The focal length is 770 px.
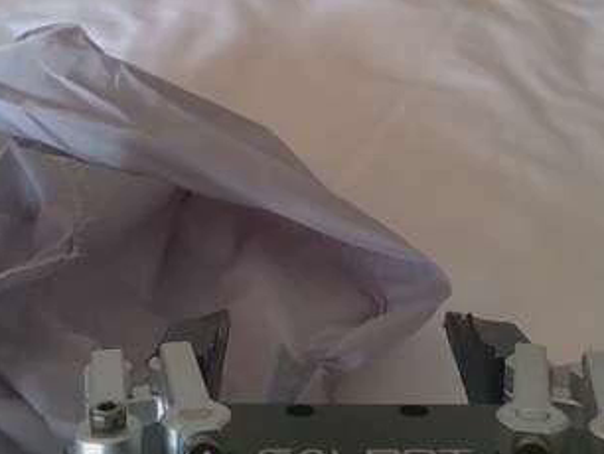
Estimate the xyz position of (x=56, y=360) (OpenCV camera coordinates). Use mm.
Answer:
(-72, 39, 230)

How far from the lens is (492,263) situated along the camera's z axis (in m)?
0.35

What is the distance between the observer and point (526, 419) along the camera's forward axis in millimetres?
139

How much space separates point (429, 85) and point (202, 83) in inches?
5.61

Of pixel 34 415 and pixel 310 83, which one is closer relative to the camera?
pixel 34 415

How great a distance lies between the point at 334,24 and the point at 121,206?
302mm

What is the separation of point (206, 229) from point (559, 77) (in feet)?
0.89

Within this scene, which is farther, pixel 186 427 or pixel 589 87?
pixel 589 87

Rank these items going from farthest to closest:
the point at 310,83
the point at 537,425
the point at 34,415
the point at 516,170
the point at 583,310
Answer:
the point at 310,83 > the point at 516,170 > the point at 583,310 > the point at 34,415 > the point at 537,425

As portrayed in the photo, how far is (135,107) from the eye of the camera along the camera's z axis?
33.1 cm

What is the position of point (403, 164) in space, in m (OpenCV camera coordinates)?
(0.054, -0.033, 0.406)

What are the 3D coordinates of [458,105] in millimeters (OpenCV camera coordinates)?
(93, -72, 451)

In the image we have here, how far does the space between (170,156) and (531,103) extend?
24.5 cm

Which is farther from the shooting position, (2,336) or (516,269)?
(516,269)

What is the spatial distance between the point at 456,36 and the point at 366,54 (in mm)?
66

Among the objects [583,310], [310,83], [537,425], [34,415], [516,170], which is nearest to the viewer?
[537,425]

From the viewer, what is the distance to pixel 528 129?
0.43 metres

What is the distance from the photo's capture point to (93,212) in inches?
11.08

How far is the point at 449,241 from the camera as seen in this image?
358mm

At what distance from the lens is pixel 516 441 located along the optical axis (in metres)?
0.13

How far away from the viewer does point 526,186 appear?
0.39 metres

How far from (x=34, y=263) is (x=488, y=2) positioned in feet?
1.43

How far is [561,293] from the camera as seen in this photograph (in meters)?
0.33
